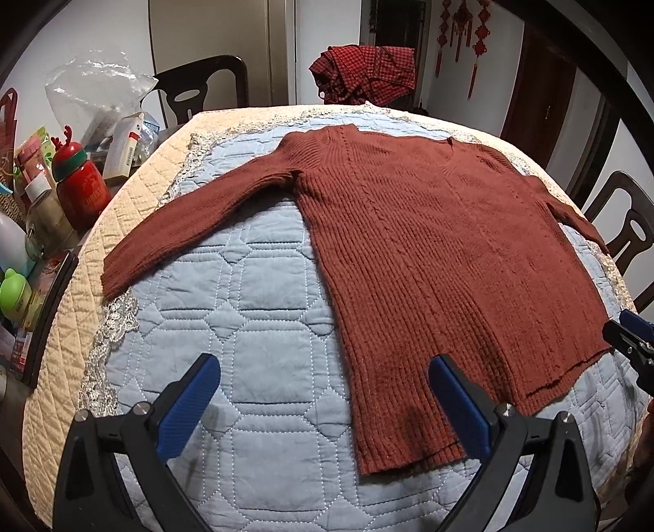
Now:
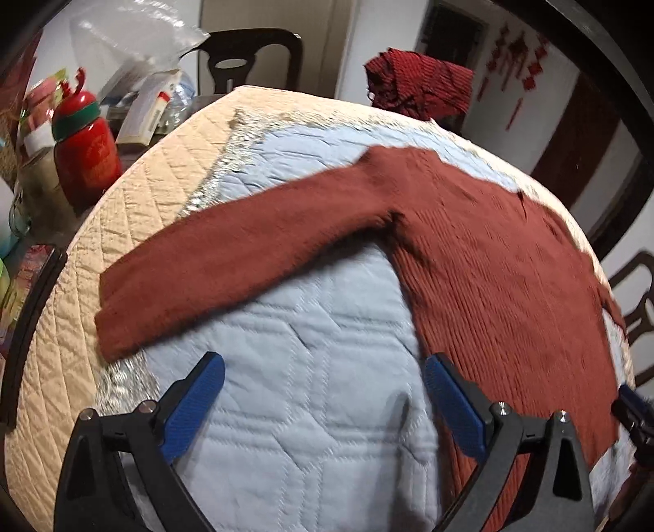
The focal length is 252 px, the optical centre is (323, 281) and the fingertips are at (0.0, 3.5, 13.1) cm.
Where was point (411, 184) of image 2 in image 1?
[321, 152]
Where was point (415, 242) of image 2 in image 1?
[311, 187]
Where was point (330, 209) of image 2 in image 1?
[247, 181]
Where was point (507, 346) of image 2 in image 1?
[406, 243]
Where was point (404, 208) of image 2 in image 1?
[308, 168]
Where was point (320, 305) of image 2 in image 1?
[240, 239]
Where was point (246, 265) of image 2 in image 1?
[193, 225]
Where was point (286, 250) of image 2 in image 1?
[218, 211]
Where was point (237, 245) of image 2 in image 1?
[189, 216]
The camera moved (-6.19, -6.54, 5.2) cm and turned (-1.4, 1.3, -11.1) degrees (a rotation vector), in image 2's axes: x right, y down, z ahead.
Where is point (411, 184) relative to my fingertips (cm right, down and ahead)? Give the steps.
Match in image 1: (321, 152)
Lens distortion: too large to triangulate
Depth by eye ~ 21.4 cm
Right of the camera ~ 8.3 cm
Down from the camera ~ -9.1 cm
From the fingertips = (right, down, depth) - fingertips = (8.3, -9.1, 21.4) - (0.0, 3.5, 13.1) = (8.3, -12.6, 8.3) cm
Is that point where the fingertips would close? no
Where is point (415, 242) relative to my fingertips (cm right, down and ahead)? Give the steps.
Match in image 1: (311, 187)
Lens distortion: small
Corrected for the turn = (311, 187) rotated by (1.4, -1.3, 11.1) degrees = (324, 179)
Disparity in x = 324 - 415 = -91 px
Pixels from centre = 324 - 323 = 1 px
Depth = (focal length * move right - pixels from centre * move ahead) / disparity = (252 * (-6.19) - 1 * 5.2) / (-91) = (-1559.88 - 5.2) / (-91) = -1565.08 / (-91) = 17.2 cm
Right of the camera ~ 6.7 cm
Down from the camera ~ -2.8 cm
From the fingertips = (right, down, depth) - fingertips = (6.7, -2.8, 17.2) - (0.0, 3.5, 13.1) = (6.7, -6.3, 4.1) cm
Is that point where the fingertips would close? no
